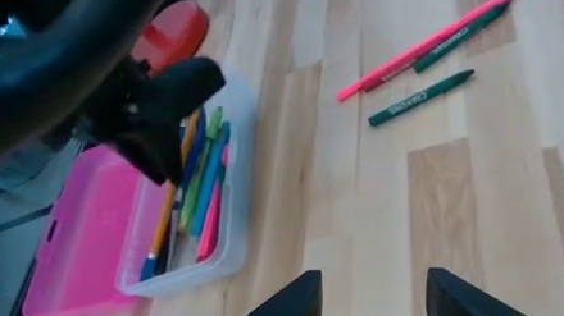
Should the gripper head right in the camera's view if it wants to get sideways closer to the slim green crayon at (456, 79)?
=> Yes.
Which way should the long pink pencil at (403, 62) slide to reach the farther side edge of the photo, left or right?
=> Left.
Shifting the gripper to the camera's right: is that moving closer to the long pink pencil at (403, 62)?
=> Yes.
